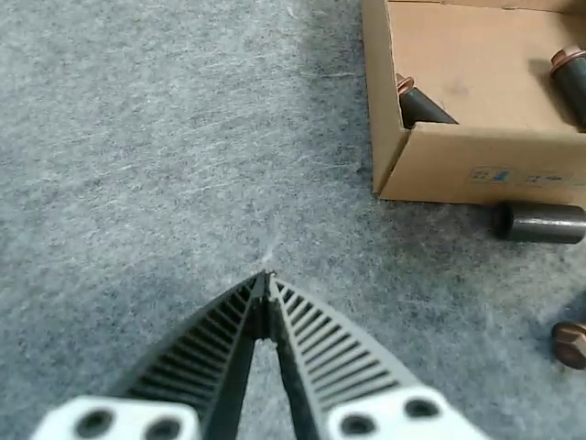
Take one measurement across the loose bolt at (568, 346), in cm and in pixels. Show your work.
Physical size ≈ 1.7 cm
Endpoints: (568, 322), (568, 366)
Apparent size = 366 - 322 = 44 px
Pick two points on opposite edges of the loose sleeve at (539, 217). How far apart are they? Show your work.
Physical size ≈ 1.7 cm
Endpoints: (538, 242), (540, 203)
Apparent size = sqrt((540 - 538)^2 + (242 - 203)^2) = 39 px
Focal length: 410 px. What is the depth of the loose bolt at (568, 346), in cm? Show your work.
Depth = focal length * physical size / apparent size = 410 * 1.7 / 44 = 15.8 cm
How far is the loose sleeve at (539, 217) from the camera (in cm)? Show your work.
Depth = focal length * physical size / apparent size = 410 * 1.7 / 39 = 17.9 cm
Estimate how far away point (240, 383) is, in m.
0.10
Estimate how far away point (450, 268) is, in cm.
18.6
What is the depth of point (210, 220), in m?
0.19
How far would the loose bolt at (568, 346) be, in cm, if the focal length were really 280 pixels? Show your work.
Depth = focal length * physical size / apparent size = 280 * 1.7 / 44 = 10.8 cm
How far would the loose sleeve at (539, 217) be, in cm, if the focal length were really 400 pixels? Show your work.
Depth = focal length * physical size / apparent size = 400 * 1.7 / 39 = 17.4 cm
